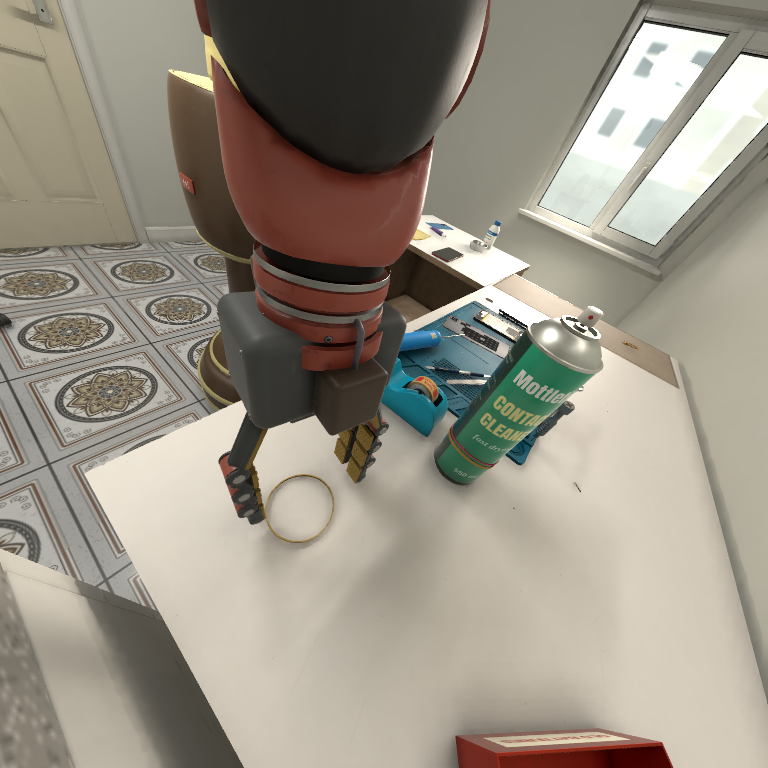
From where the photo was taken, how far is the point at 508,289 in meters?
0.94

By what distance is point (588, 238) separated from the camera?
2046mm

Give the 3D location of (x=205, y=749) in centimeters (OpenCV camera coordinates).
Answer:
(-15.4, 31.5, 23.4)

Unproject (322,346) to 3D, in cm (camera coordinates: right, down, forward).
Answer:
(-2.9, -1.8, 12.8)

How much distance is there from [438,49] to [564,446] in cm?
52.1

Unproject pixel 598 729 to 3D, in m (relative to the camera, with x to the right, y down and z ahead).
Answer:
(0.174, 0.281, 0.221)

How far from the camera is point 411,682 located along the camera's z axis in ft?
0.70

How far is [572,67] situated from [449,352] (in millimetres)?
2578

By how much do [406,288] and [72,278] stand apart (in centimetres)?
184.1

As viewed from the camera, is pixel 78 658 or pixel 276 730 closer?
pixel 78 658

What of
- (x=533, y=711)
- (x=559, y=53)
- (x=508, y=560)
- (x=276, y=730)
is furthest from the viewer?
(x=559, y=53)

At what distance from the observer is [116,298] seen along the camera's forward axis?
4.737 ft

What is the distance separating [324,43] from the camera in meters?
0.06

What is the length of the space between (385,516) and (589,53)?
2.92m

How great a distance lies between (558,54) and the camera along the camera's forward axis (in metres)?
1.78

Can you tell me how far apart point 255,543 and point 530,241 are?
2.80m

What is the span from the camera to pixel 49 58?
4.060 feet

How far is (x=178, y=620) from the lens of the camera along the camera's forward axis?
0.666ft

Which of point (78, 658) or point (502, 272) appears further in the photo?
point (502, 272)

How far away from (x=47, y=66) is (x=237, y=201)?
2.35 metres

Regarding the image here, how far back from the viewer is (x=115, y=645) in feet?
0.66

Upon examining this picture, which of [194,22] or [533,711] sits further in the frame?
[194,22]

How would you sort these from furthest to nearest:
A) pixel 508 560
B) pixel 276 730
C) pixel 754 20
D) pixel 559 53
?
pixel 559 53 → pixel 754 20 → pixel 508 560 → pixel 276 730
